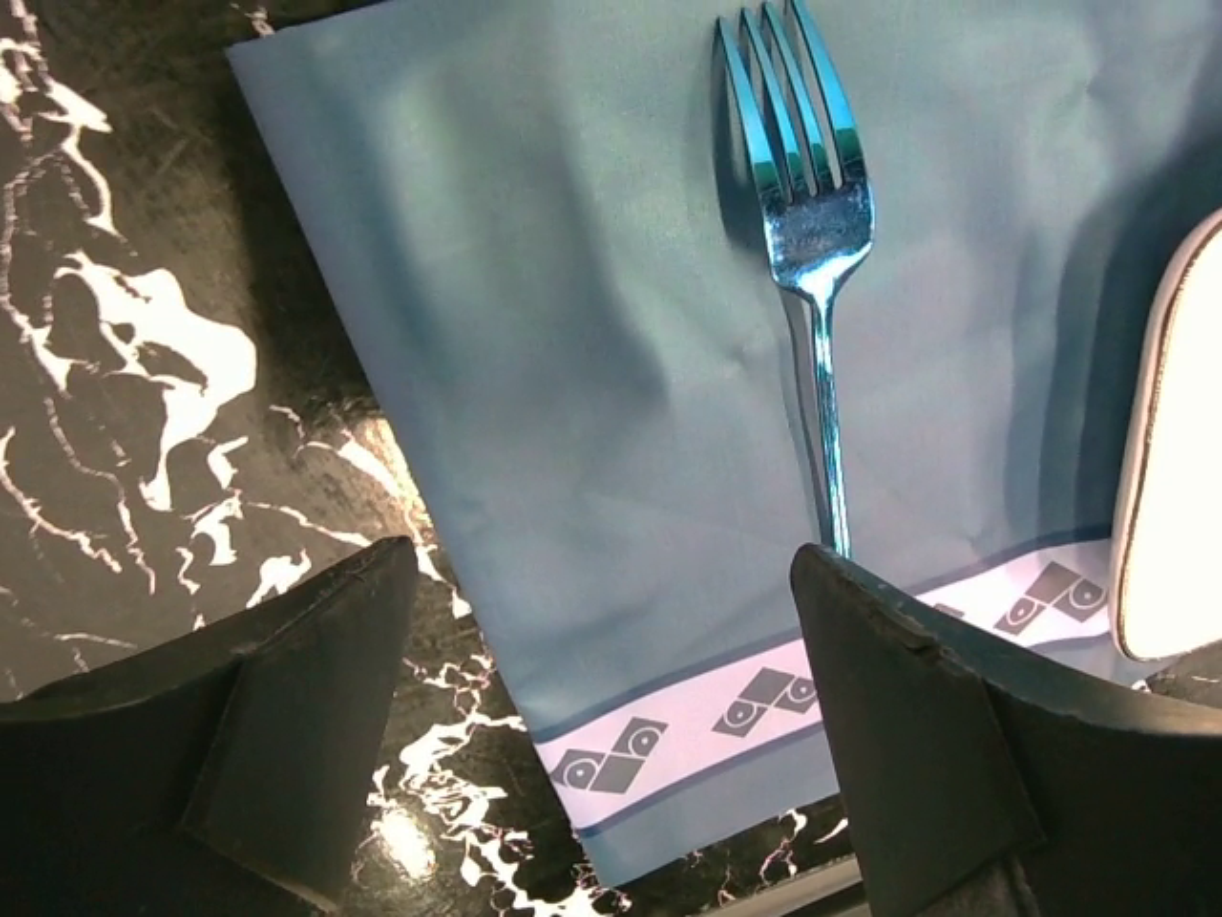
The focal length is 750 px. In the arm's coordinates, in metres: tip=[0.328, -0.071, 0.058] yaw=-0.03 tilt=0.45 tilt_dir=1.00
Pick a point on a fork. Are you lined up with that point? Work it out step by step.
Fork: pixel (816, 201)
Going straight down, the gripper lands at: (561, 458)
Gap right in the picture ~ 0.051 m
Gap up in the picture ~ 0.065 m
Picture right, in the arm's axes = (cos(yaw), sin(yaw)) = (cos(-0.03), sin(-0.03)) = (1.000, -0.030)
Picture up, in the arm's axes = (-sin(yaw), cos(yaw)) = (0.030, 1.000)
Move = gap right * picture right + gap up * picture up = 0.051 * (1.000, -0.030) + 0.065 * (0.030, 1.000) = (0.053, 0.063) m
Target = tip + move = (0.328, -0.071) + (0.053, 0.063) = (0.381, -0.008) m
Distance to move = sqrt(0.053**2 + 0.063**2) = 0.082 m
Lined up (within 0.02 m)? 0.082 >= 0.02, so no
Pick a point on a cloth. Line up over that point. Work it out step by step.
Cloth: pixel (527, 224)
Going straight down, the gripper lands at: (561, 458)
Gap right in the picture ~ -0.007 m
Gap up in the picture ~ 0.058 m
Picture right, in the arm's axes = (cos(yaw), sin(yaw)) = (cos(-0.03), sin(-0.03)) = (1.000, -0.030)
Picture up, in the arm's axes = (-sin(yaw), cos(yaw)) = (0.030, 1.000)
Move = gap right * picture right + gap up * picture up = -0.007 * (1.000, -0.030) + 0.058 * (0.030, 1.000) = (-0.005, 0.058) m
Target = tip + move = (0.328, -0.071) + (-0.005, 0.058) = (0.323, -0.013) m
Distance to move = sqrt((-0.005)**2 + 0.058**2) = 0.058 m
Lined up already (within 0.02 m)? 0.058 >= 0.02, so no
